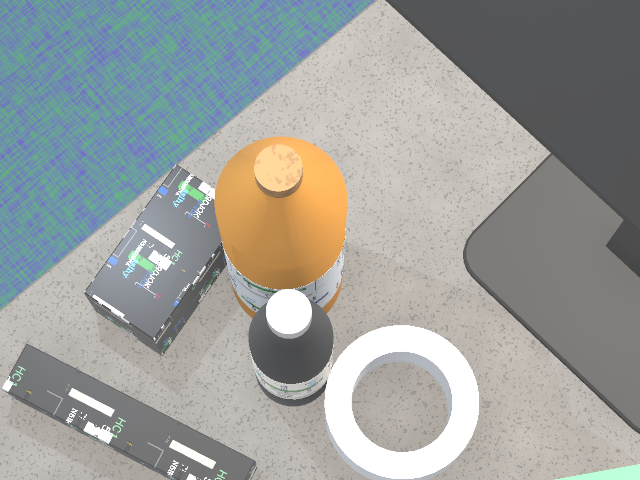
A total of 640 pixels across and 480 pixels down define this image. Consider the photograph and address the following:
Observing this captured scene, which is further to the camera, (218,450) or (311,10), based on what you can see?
(311,10)

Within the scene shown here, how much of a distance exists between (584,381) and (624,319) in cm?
5.8

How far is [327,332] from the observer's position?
120.5 centimetres

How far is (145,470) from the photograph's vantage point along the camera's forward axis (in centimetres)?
133.2

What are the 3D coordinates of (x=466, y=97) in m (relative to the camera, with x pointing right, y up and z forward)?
(0.119, 0.115, 1.403)

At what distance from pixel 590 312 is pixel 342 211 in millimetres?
301

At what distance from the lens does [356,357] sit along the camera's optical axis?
130.4 cm

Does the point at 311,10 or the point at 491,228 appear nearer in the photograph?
the point at 491,228

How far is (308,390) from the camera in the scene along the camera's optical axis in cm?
127.8

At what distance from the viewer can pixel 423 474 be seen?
128.4cm

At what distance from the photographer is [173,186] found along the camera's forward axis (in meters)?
1.31

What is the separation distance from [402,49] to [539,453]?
0.34 metres

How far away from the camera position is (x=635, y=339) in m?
1.35

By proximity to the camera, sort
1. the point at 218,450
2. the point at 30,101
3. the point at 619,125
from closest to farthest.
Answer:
the point at 619,125
the point at 218,450
the point at 30,101

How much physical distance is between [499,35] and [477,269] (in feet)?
0.84

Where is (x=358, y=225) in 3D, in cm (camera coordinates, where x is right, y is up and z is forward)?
(3.1, 1.2, 137.8)

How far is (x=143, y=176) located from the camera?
6.823 feet
